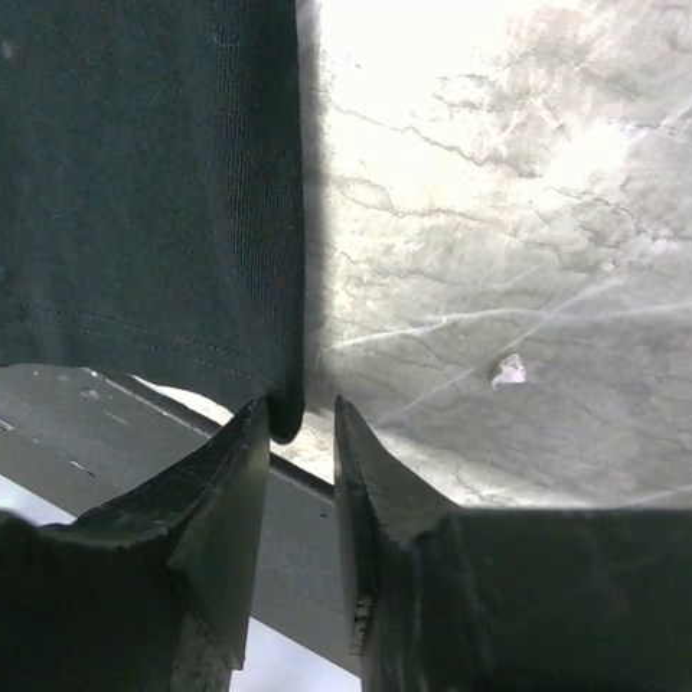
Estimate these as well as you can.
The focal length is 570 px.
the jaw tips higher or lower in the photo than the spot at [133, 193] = lower
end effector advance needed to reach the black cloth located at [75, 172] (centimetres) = 3.7
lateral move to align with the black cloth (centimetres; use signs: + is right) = -5.4
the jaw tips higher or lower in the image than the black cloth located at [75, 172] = lower
